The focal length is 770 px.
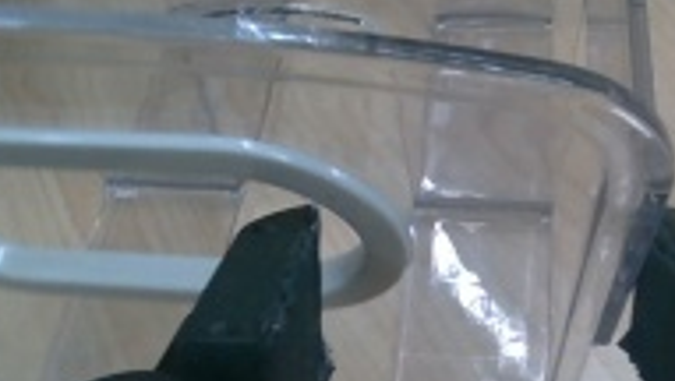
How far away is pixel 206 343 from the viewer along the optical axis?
73 millimetres

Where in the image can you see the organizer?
(199, 65)

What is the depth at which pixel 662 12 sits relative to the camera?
26.9 centimetres

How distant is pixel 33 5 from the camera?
0.32 m

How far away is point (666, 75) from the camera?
25.3 cm
